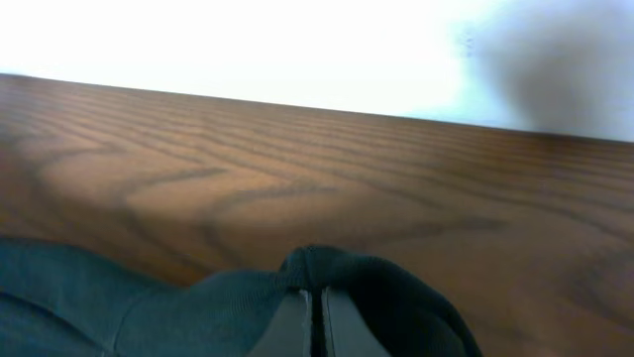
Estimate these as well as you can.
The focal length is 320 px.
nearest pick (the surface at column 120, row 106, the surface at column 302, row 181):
The surface at column 302, row 181.
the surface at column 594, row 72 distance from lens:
17.4 cm.
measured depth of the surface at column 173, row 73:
28.6 cm.
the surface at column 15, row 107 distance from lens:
35.4 cm.
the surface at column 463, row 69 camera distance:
19.8 cm.
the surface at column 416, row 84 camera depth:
21.5 cm.
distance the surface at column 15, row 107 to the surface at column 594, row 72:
51.8 cm.
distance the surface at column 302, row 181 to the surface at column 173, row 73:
15.8 cm.
